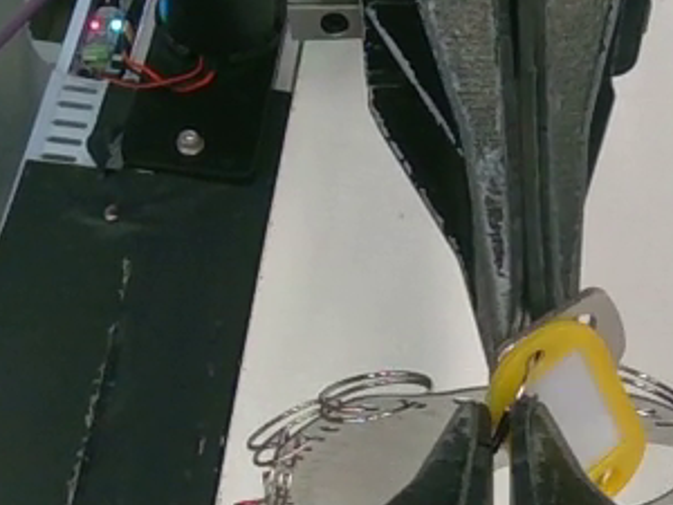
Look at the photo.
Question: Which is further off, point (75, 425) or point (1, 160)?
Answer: Point (1, 160).

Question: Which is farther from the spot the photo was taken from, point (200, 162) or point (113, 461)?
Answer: Point (200, 162).

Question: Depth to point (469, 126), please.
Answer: 16.0 cm.

